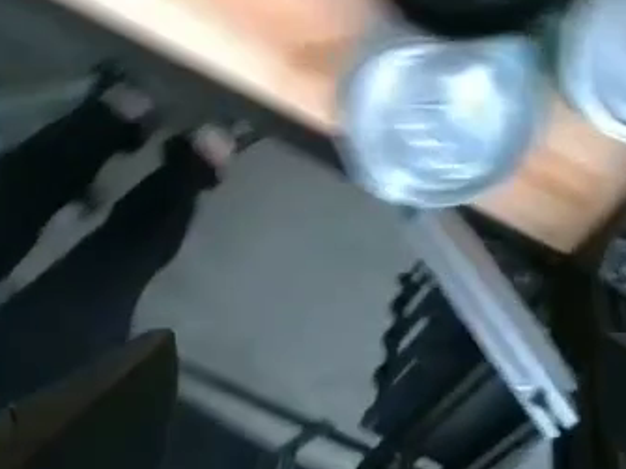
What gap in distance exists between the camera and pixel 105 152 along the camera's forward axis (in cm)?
114.6

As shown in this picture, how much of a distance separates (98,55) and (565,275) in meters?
0.276

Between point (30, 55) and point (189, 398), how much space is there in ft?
3.462

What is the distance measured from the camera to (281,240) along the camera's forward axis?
1.364m

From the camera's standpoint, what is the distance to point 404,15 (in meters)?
0.122

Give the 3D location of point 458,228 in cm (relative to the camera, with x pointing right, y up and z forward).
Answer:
(7.7, 0.3, 31.6)

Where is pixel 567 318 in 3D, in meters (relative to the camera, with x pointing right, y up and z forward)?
(0.128, -0.042, 0.297)

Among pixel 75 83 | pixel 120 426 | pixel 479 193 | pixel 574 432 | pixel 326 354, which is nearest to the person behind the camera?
pixel 120 426

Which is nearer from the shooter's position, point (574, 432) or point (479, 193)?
point (479, 193)

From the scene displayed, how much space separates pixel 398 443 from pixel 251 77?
297mm

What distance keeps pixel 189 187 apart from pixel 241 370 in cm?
69.6

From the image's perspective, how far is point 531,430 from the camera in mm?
409

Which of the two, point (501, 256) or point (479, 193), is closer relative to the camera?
point (479, 193)

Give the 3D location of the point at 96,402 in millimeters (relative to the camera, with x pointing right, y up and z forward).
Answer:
(-27, -21, 77)

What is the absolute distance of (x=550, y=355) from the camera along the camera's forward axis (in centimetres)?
27.0

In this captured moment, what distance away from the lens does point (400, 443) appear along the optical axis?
458 millimetres

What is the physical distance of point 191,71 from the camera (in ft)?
1.065

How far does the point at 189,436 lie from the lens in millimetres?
1832

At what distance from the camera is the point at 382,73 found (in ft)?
0.540

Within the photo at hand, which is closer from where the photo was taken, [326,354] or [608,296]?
[608,296]

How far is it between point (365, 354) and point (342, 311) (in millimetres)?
151

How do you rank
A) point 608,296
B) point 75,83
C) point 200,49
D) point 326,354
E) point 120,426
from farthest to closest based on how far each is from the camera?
point 326,354
point 75,83
point 200,49
point 608,296
point 120,426

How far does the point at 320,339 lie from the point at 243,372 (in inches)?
12.53
